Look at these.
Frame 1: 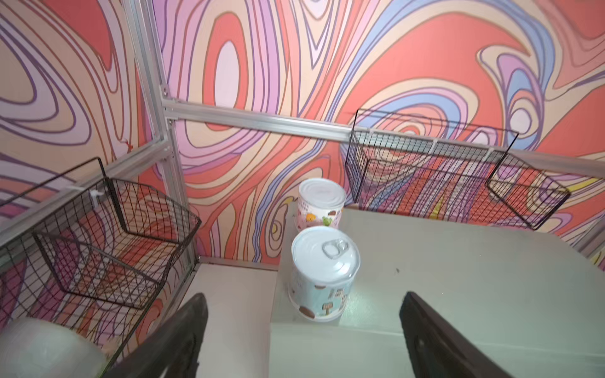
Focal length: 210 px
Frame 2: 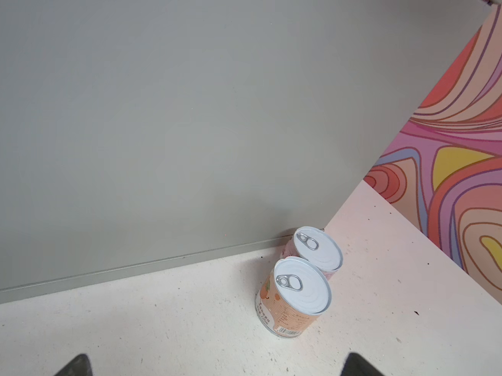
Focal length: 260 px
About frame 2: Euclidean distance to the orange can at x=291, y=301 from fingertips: 213 mm
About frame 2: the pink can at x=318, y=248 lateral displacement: right by 148 mm
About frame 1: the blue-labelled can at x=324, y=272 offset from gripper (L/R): right by 22 mm
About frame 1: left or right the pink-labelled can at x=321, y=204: right
